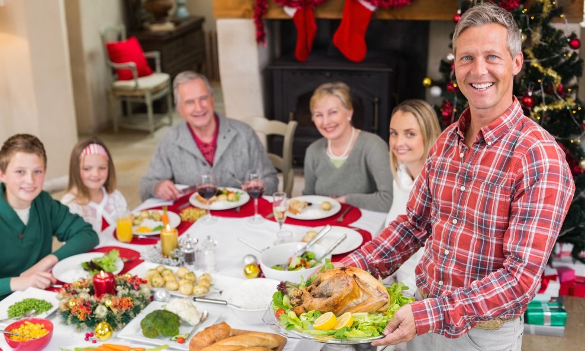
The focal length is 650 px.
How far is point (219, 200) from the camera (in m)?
2.740
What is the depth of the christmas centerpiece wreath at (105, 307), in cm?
183.1
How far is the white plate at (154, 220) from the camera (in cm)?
256.1
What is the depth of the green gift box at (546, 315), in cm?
299.4
